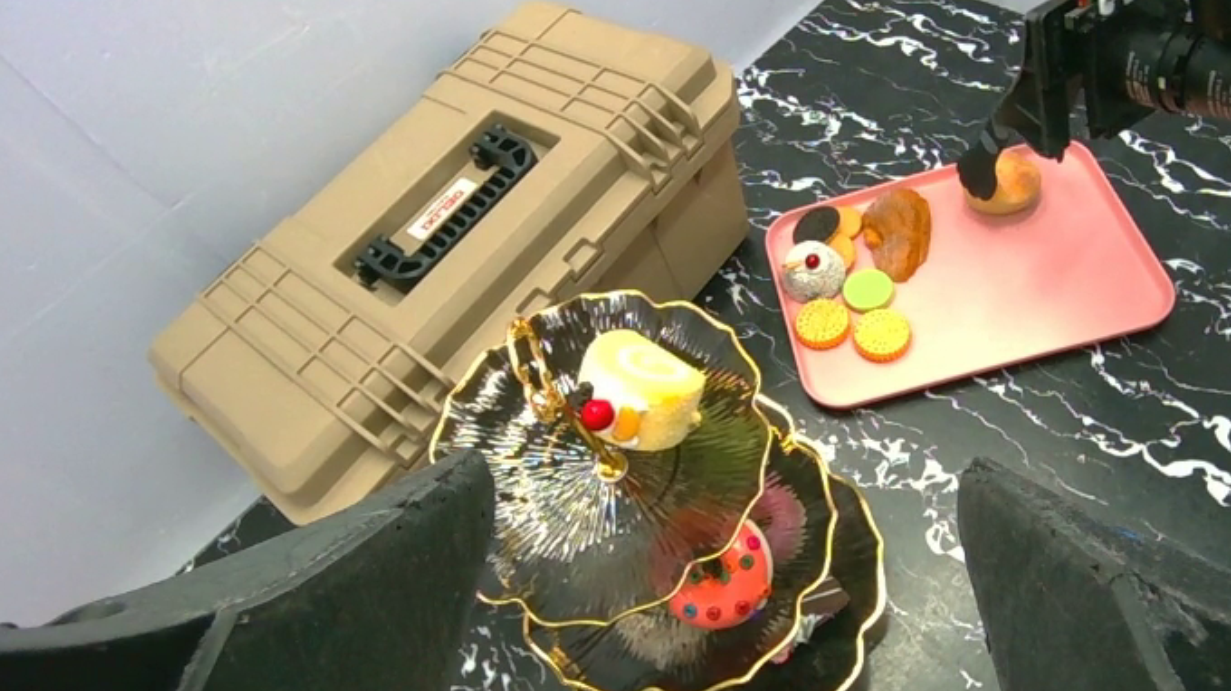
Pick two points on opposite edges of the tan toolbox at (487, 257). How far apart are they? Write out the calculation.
Physical size ≈ 42.3 cm
Edge pixels: (251, 473), (708, 56)
Size in the image = √((708 − 251)² + (473 − 56)²) = 619 px
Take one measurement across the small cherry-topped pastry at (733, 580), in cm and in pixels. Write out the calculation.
Physical size ≈ 5.9 cm
Edge pixels: (685, 622), (768, 552)
Size in the image = √((768 − 685)² + (622 − 552)²) = 109 px
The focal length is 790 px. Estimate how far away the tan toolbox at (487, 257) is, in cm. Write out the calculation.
Depth = focal length × physical size / size in the image = 790 × 42.3 / 619 = 54.0 cm
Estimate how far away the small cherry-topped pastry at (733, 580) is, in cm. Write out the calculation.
Depth = focal length × physical size / size in the image = 790 × 5.9 / 109 = 42.8 cm
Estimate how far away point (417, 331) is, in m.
0.495
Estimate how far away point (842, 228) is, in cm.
72.5
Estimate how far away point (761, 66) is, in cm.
89.0
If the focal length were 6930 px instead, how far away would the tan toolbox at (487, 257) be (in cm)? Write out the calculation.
Depth = focal length × physical size / size in the image = 6930 × 42.3 / 619 = 473.6 cm
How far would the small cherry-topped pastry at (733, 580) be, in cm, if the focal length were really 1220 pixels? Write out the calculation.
Depth = focal length × physical size / size in the image = 1220 × 5.9 / 109 = 66.0 cm
